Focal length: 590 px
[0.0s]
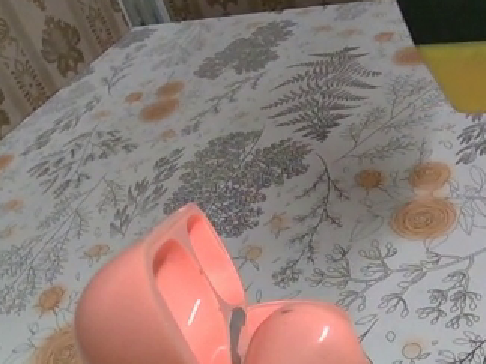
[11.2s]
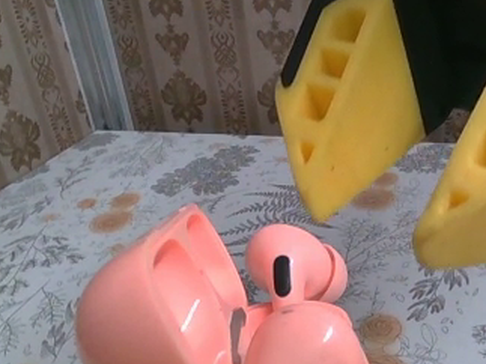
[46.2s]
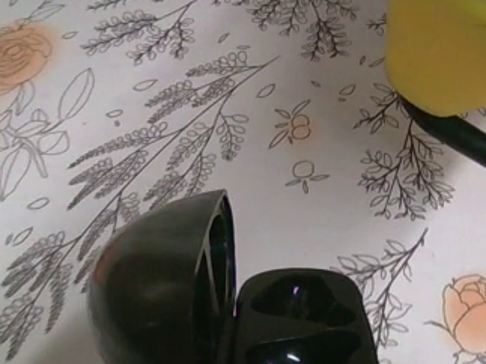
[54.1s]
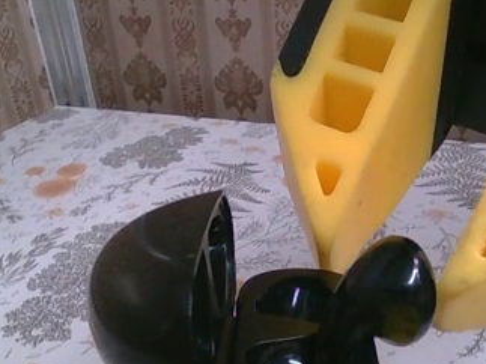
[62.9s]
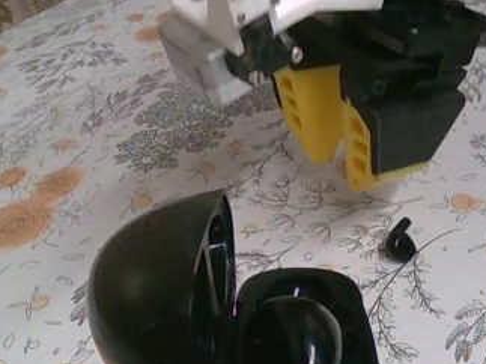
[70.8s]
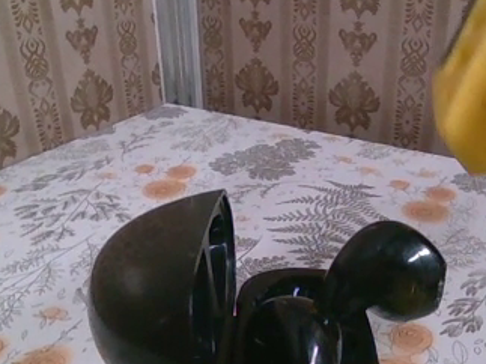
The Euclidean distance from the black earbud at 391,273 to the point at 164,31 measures 30.5 inches.
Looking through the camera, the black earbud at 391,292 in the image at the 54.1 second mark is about 2.9 inches away.
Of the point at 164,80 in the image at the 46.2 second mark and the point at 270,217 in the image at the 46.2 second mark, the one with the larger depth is the point at 164,80 in the image at the 46.2 second mark.
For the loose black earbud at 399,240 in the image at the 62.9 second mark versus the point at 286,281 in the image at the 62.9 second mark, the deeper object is the loose black earbud at 399,240 in the image at the 62.9 second mark.
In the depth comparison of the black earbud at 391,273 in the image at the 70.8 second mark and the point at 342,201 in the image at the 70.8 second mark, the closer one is the black earbud at 391,273 in the image at the 70.8 second mark.
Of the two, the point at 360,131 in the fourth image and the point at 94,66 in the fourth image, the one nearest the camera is the point at 360,131 in the fourth image.
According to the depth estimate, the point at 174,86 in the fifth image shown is 19.4 inches from the camera.
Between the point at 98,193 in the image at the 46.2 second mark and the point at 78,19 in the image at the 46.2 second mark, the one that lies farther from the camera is the point at 78,19 in the image at the 46.2 second mark.
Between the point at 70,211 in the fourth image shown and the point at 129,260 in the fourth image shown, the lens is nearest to the point at 129,260 in the fourth image shown.
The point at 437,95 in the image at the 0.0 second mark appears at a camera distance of 17.4 inches.
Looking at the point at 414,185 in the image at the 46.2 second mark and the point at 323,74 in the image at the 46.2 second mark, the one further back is the point at 323,74 in the image at the 46.2 second mark.
